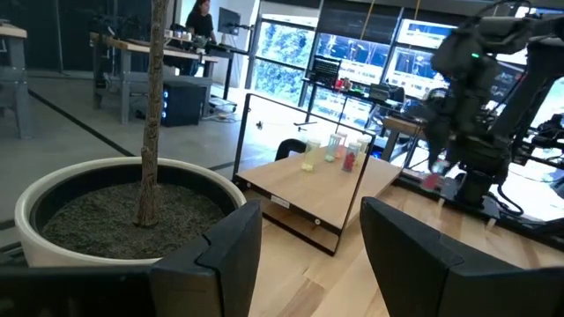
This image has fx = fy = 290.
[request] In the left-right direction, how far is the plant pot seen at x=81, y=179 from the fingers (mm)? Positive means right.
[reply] -147
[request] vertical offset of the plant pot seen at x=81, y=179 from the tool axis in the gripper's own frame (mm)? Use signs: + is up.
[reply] -21
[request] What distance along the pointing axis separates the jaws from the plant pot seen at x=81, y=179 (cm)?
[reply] 7.8
